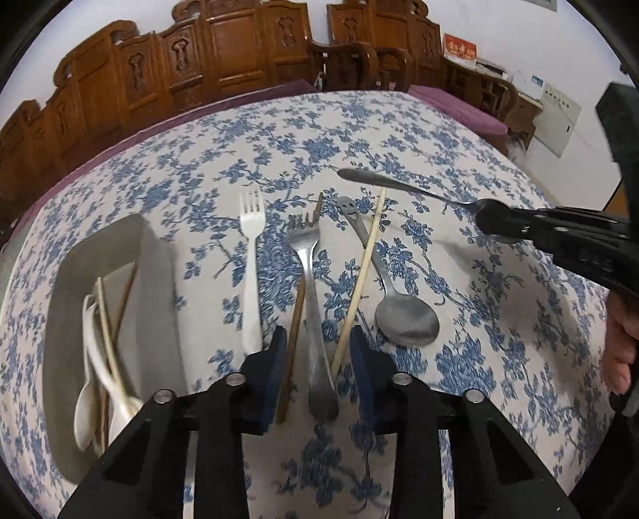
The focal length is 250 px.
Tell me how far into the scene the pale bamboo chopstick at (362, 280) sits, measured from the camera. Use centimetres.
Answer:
about 18.4 cm
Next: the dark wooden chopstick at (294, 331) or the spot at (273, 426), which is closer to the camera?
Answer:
the spot at (273, 426)
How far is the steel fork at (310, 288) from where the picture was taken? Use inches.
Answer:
about 7.0 in
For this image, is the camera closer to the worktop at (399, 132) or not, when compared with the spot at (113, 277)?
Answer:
no
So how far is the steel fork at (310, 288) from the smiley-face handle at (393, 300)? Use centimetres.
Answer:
about 6.2 cm
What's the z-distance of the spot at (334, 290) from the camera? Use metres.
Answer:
about 0.183 m
